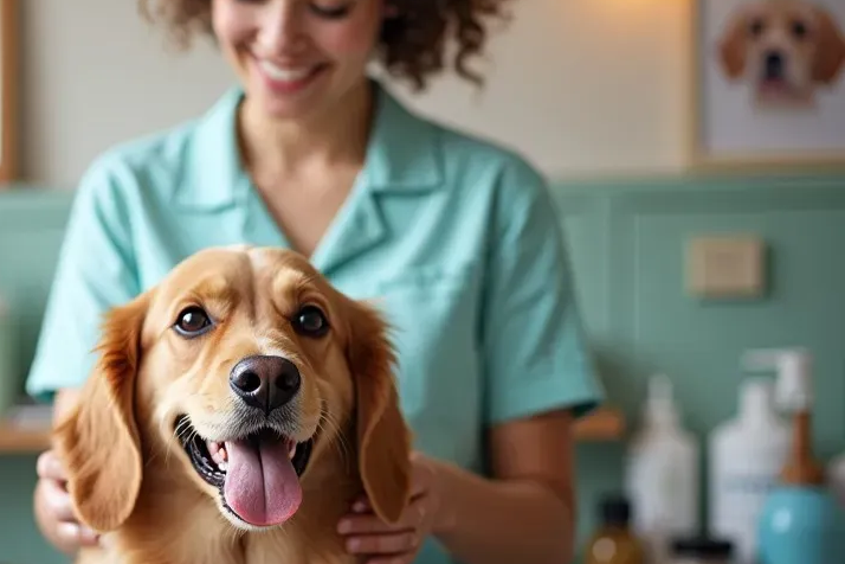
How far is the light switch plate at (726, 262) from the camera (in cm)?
245.5
